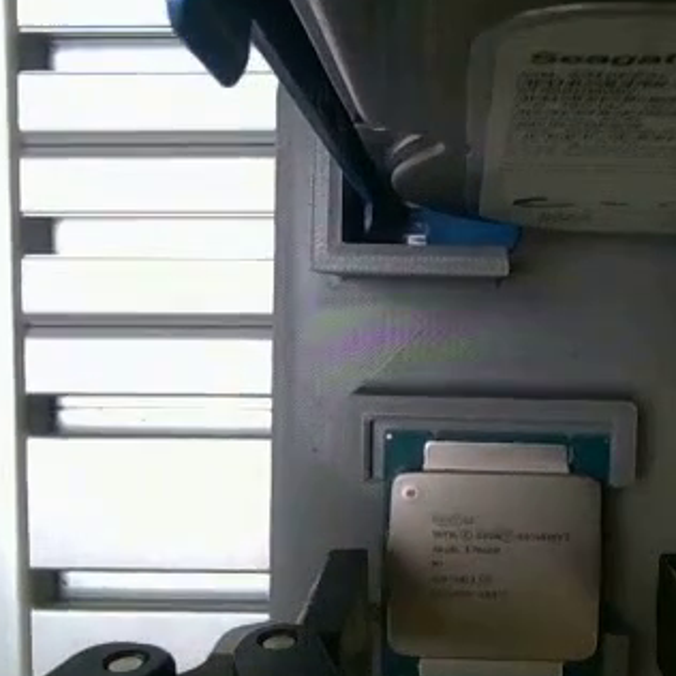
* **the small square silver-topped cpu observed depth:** 166mm
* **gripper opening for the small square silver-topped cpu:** 42mm
